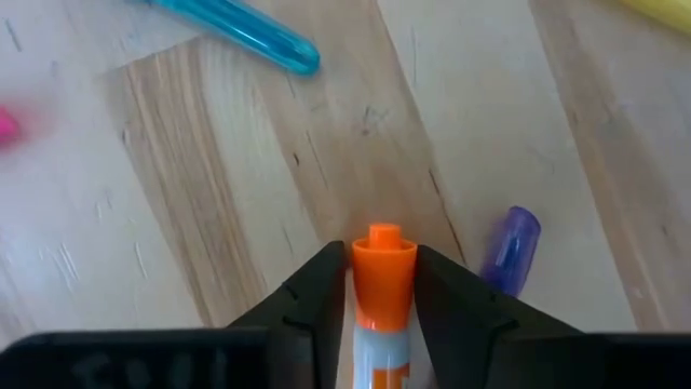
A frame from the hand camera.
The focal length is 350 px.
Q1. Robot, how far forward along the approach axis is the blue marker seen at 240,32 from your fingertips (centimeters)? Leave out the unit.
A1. 1.1

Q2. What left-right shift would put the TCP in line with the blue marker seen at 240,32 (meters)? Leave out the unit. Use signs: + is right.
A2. -0.041

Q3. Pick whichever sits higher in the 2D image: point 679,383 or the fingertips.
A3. the fingertips

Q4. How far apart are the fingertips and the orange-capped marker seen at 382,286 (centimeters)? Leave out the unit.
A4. 1.4

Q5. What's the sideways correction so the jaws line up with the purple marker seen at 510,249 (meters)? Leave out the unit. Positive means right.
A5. +0.039

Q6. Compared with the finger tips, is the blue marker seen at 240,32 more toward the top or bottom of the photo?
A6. top

